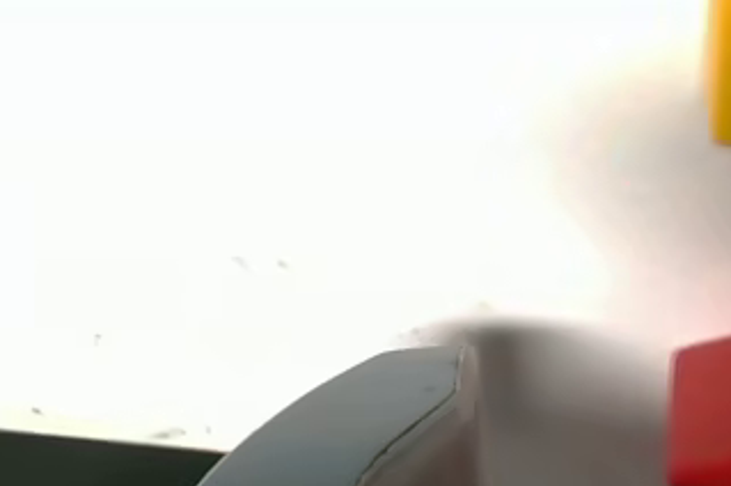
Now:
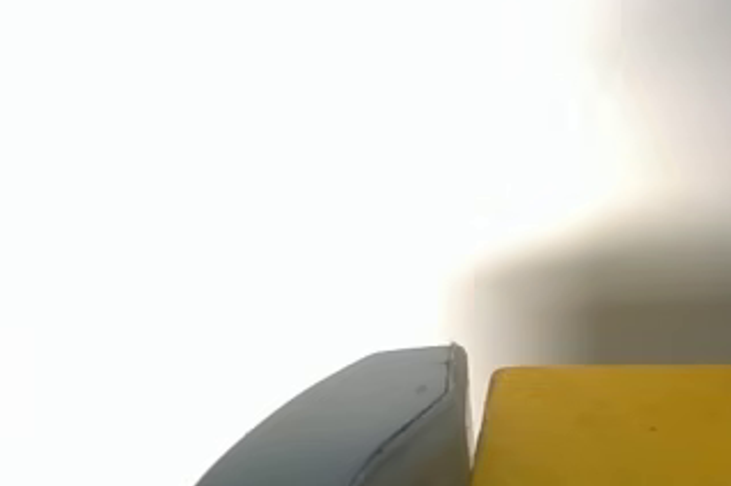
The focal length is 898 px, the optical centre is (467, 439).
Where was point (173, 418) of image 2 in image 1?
[45, 97]
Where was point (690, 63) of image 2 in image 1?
out of view
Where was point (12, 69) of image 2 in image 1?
out of view
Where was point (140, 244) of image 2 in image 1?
out of view
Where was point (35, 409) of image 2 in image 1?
out of view
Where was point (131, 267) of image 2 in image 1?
out of view
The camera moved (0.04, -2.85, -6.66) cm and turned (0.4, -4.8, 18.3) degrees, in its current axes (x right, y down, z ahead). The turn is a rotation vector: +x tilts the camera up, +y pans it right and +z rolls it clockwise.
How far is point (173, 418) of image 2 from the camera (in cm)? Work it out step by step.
In image 1: (45, 97)
Lens distortion: small
With the camera's turn undone = (45, 97) rotated by (-0.4, 4.8, -18.3) degrees = (53, 249)
Shift in y = 249 - 418 = -169 px
Pixels from centre = 249 - 439 = -190 px
Depth = (focal length · move down - pixels from centre · move ahead) / shift = (898 · (-2.85) - (-190) · (-6.66)) / (-169) = (-2559.3 - 1265.4) / (-169) = -3824.7 / (-169) = 22.6 cm
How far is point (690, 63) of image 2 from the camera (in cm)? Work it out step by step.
In image 1: out of view, so can't triangulate
Estimated depth ≈ 16.6 cm
